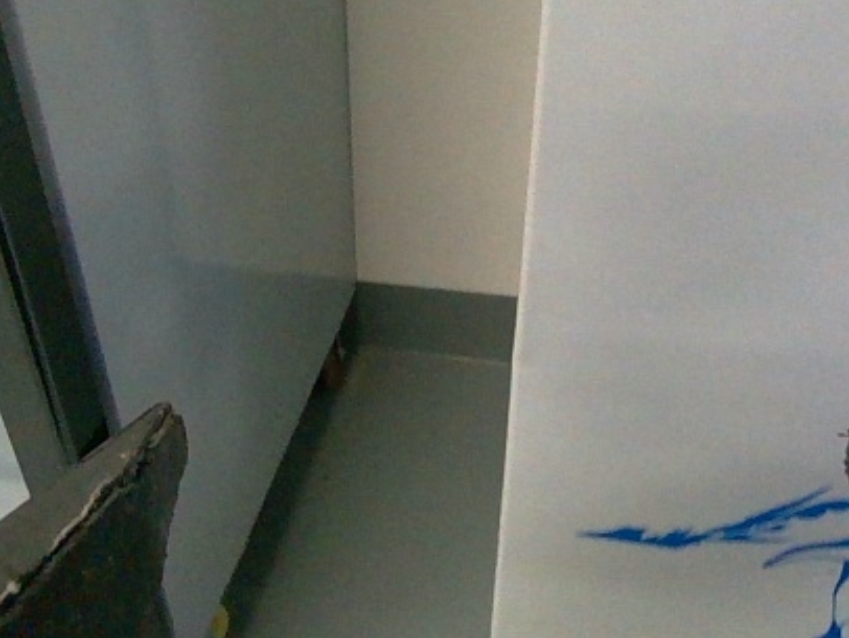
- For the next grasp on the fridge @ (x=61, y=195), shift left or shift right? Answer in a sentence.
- Pretty sure it's left.
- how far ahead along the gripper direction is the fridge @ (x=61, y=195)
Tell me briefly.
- Around 0.285 m to go.
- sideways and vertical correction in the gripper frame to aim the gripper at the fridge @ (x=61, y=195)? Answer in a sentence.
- You'd move 0.190 m left and 0.101 m down.
